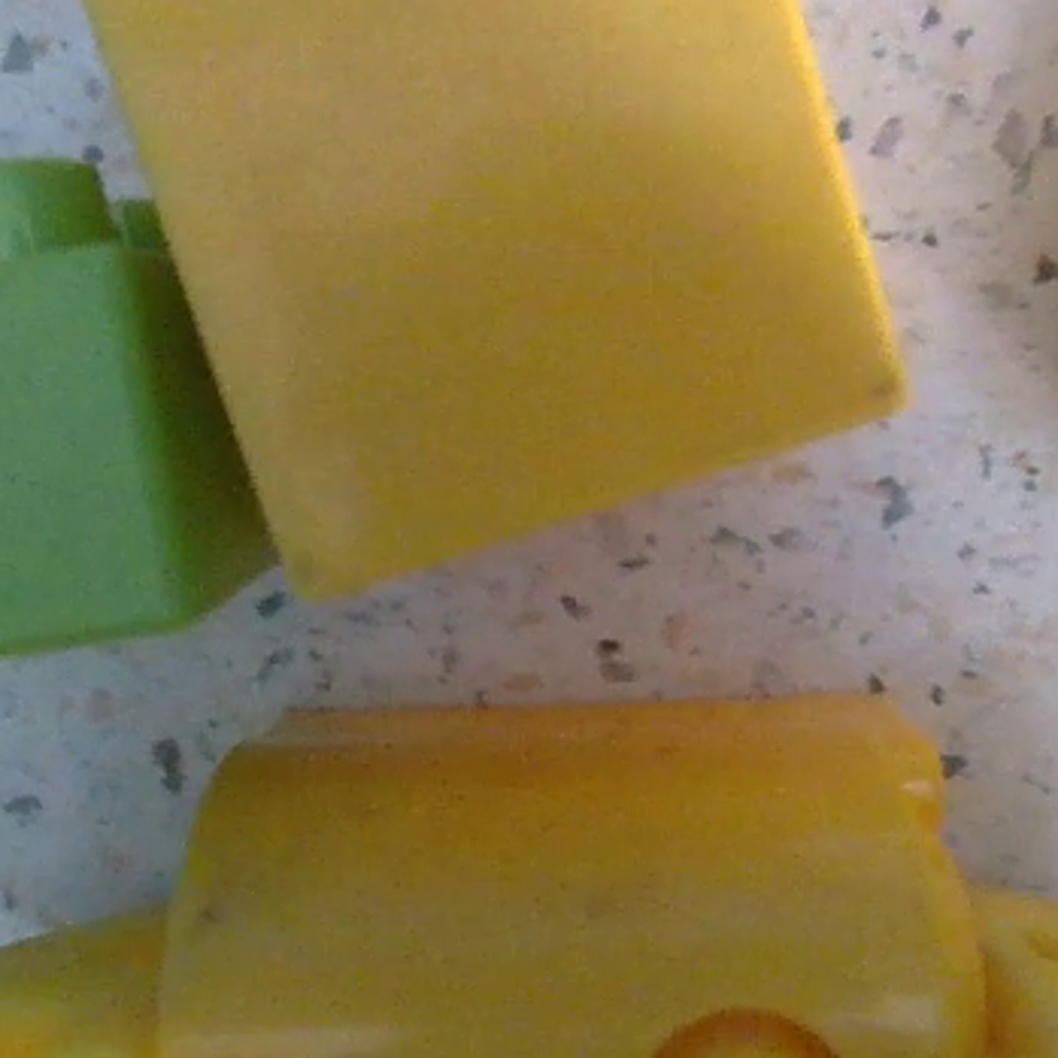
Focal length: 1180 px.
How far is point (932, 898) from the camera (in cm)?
6.7
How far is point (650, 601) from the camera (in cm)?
9.0
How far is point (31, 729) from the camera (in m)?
0.091
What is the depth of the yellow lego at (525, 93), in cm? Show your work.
Actual size ~ 3.1 cm
Edge pixels: (164, 212), (795, 5)
Size in pixels = sqrt((795 - 164)**2 + (212 - 5)**2) = 664 px
Depth = focal length * actual size / size in pixels = 1180 * 3.1 / 664 = 5.5 cm
